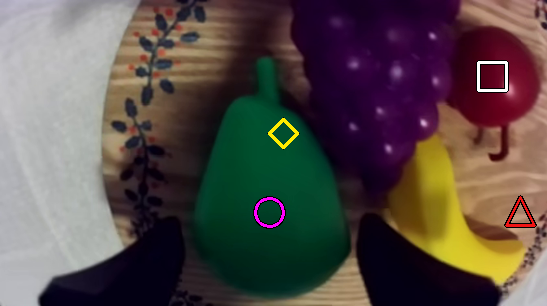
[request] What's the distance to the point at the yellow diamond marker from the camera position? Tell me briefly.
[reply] Around 107 millimeters.
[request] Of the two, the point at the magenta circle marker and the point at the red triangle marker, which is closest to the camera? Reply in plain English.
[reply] The point at the magenta circle marker, by the look of it.
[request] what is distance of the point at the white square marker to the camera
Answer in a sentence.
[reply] The point at the white square marker sits about 106 millimeters away.
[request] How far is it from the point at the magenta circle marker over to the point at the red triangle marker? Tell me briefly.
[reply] Looks like 178 millimeters.
